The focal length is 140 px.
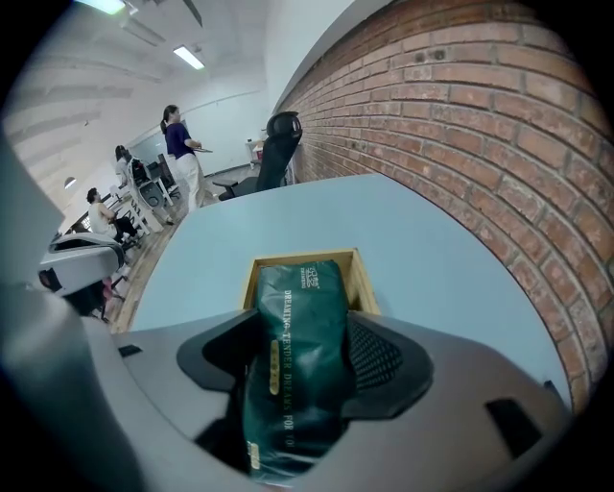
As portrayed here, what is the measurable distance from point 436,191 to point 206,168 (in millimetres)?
5357

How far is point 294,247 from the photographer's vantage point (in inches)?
11.31

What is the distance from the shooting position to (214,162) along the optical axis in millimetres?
3729

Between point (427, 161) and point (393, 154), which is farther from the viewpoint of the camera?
point (393, 154)

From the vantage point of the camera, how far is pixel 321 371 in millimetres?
71

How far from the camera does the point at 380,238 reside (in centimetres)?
28.2

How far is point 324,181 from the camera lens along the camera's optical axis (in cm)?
52.4

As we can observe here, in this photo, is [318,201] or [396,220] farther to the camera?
[318,201]

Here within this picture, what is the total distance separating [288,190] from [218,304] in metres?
0.41

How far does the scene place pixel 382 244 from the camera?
27.0cm

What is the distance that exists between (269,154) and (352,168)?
544 mm

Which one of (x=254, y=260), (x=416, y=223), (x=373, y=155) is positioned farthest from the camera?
(x=373, y=155)

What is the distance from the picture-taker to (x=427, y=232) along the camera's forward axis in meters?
0.28

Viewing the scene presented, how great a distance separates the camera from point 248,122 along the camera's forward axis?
3.20 m

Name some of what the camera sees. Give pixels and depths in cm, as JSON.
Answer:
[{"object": "pack", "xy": [297, 327], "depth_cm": 8.3}, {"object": "holder", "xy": [363, 280], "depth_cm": 12.9}]

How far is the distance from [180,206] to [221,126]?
253.8 centimetres

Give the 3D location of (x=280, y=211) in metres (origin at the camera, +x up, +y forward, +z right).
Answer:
(0.084, 0.391, -0.067)

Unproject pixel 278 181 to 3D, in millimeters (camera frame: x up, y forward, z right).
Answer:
(506, 1139, -218)
